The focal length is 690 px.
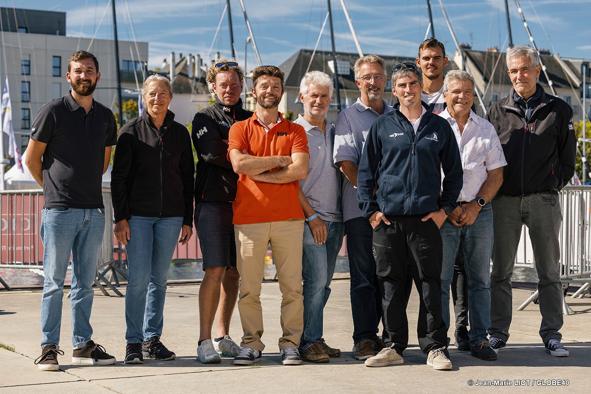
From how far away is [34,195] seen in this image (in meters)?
9.59

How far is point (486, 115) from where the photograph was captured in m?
6.16

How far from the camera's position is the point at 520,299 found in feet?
29.3

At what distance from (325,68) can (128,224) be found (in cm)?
7116

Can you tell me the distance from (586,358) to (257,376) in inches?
102

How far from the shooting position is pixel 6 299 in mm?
8781

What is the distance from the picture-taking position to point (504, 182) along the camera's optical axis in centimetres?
582

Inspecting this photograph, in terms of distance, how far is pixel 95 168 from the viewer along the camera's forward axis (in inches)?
207

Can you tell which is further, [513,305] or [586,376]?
[513,305]

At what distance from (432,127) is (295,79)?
2780 inches

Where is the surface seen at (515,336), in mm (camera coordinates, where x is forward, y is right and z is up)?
(6453, 2062, -1303)

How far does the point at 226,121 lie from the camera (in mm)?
5676

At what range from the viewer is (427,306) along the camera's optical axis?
522 centimetres

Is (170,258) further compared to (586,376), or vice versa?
(170,258)

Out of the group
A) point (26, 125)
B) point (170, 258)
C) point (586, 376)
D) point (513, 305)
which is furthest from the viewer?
point (26, 125)

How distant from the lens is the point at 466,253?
5664 millimetres

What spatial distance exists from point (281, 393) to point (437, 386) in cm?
103

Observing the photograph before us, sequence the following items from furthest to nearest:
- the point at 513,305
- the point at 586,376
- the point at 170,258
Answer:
the point at 513,305
the point at 170,258
the point at 586,376

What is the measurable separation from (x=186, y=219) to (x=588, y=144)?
63949 millimetres

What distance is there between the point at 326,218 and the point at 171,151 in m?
1.35

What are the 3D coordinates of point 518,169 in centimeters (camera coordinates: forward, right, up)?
(575, 186, 23)

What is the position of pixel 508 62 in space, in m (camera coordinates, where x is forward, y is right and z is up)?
(5.97, 1.84, 1.16)

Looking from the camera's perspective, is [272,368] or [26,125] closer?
[272,368]
